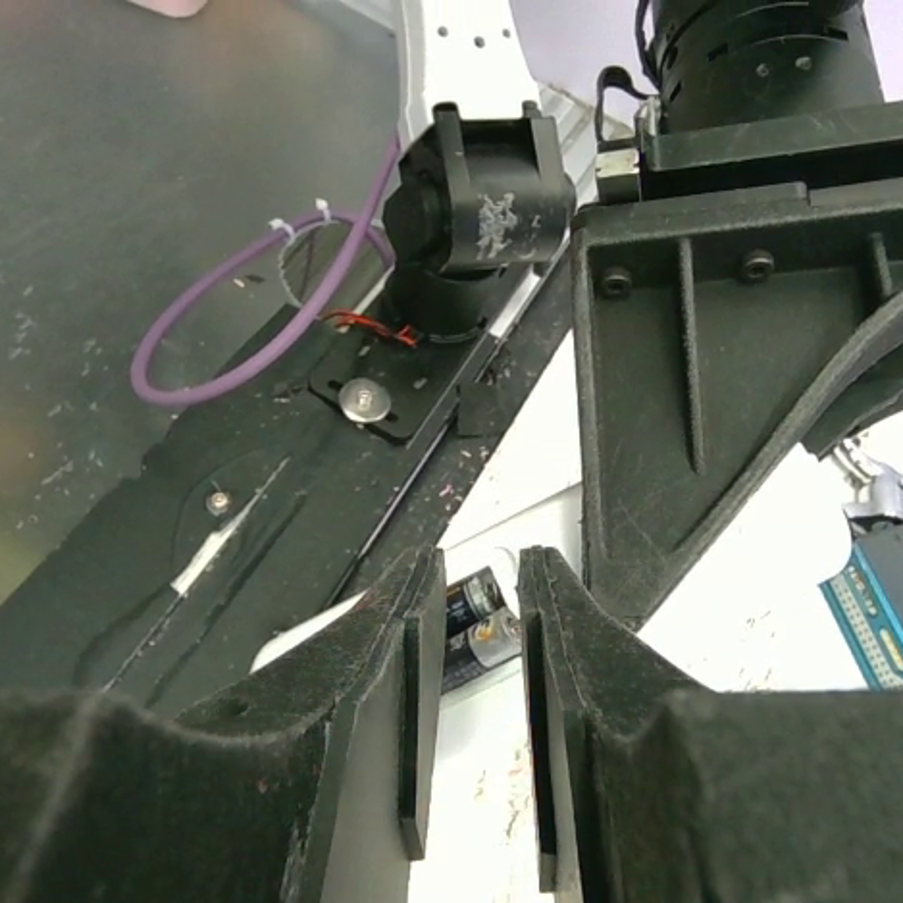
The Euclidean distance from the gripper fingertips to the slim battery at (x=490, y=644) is 2.1 cm.
